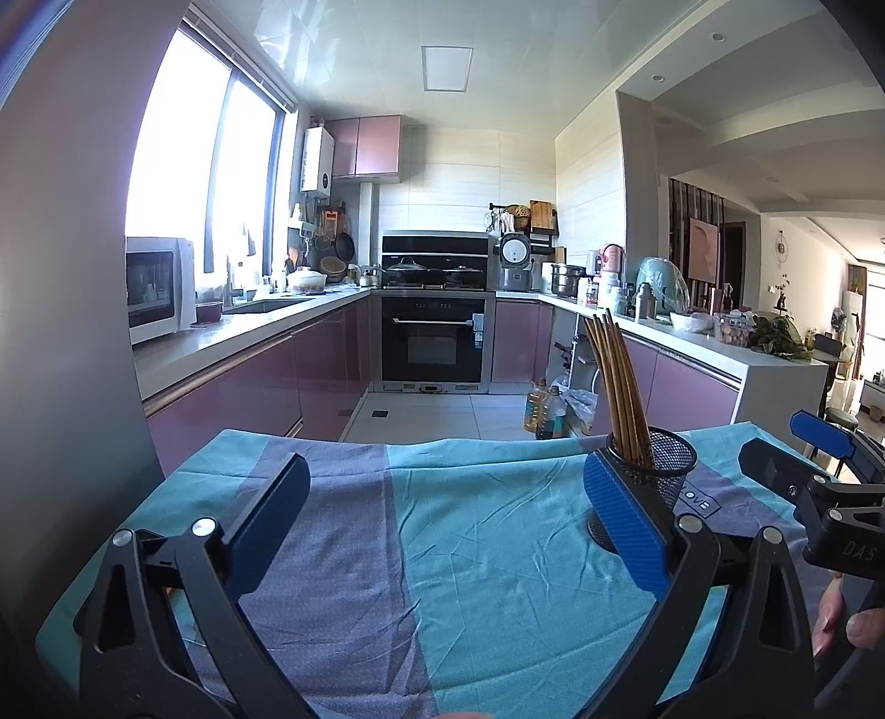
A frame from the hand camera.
**Question:** Any idea how wide the oven at (435, 348) is? Reply in plain English.
**Answer:** I'd estimate 0.75 m.

**Question:** closer one? the microwave at (161, 298) / the oven at (435, 348)
Reply in plain English.
**Answer:** That would be the microwave.

